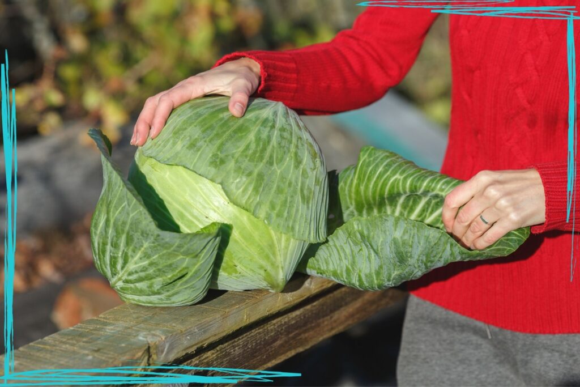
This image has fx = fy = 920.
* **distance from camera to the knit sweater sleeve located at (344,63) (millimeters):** 1278
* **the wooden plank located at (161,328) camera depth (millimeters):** 992
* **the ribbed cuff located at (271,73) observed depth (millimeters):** 1182
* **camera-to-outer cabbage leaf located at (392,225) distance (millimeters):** 1049
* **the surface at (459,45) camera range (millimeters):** 1201
